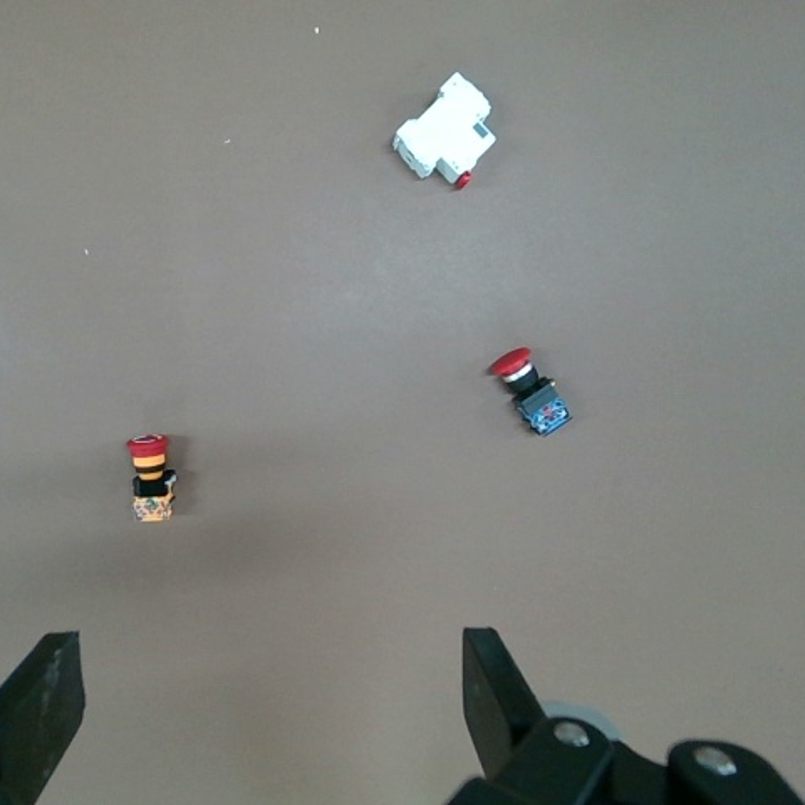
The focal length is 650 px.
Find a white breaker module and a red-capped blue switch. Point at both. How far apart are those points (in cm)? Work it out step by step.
White breaker module: pixel (443, 131), depth ≈ 55.9 cm
Red-capped blue switch: pixel (529, 391), depth ≈ 59.3 cm
Offset across the image ≈ 24.0 cm
Depth offset = 59.3 - 55.9 = 3.4 cm
Distance = sqrt(offset across the image^2 + depth offset^2) = sqrt(24.0^2 + 3.4^2) = 24.2 cm
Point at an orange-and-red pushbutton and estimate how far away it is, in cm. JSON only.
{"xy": [151, 477], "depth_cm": 60.0}
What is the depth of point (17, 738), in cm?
11.7
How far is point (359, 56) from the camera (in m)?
0.587
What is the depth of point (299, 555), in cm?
63.5
